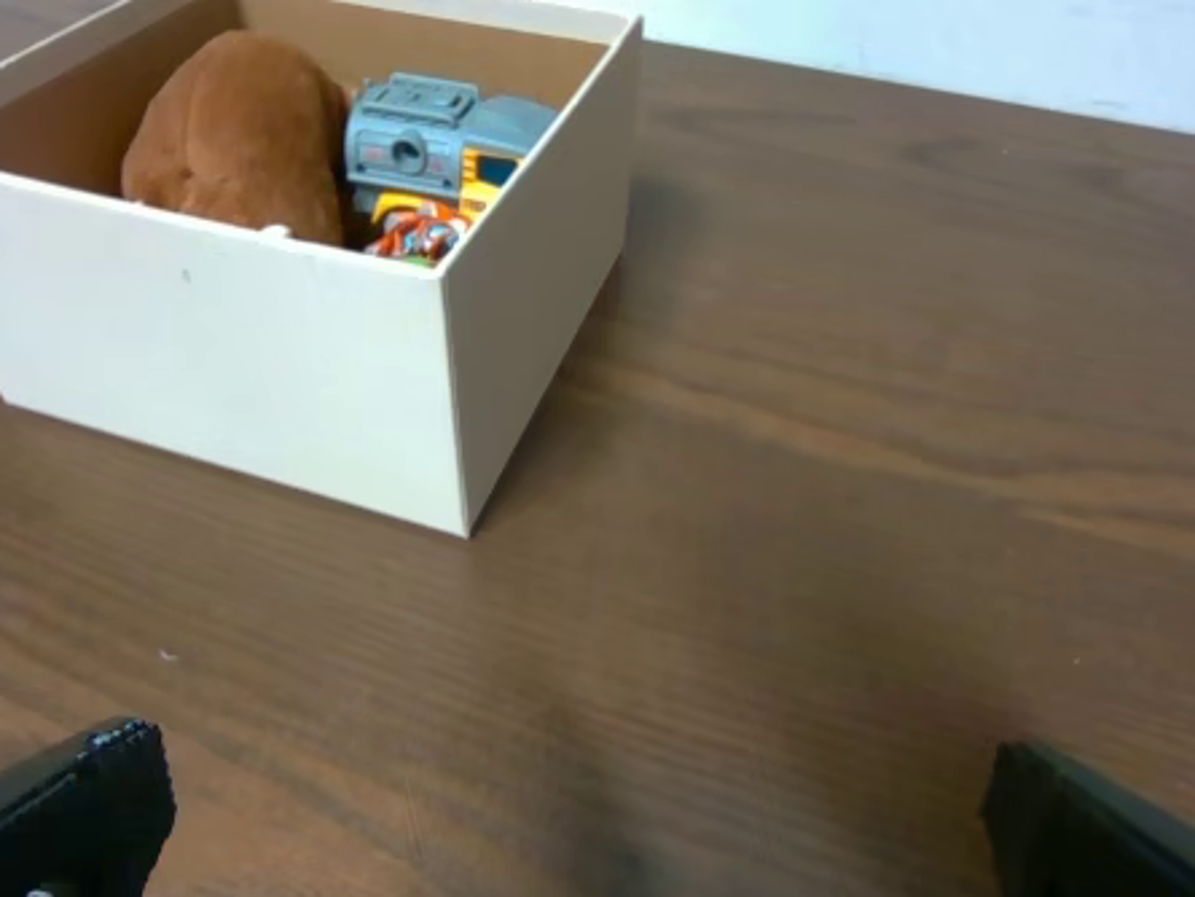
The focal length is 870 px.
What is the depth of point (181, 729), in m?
0.237
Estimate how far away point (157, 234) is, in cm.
22.5
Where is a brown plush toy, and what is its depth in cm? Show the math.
Pixel: (234, 162)
Edges: (149, 107), (341, 150)
Span in the image = sqrt((341 - 149)**2 + (150 - 107)**2) = 197 px
Physical span ~ 7.0 cm
Distance = focal length * physical span / span in the image = 870 * 7.0 / 197 = 30.9 cm
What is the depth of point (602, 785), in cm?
23.0
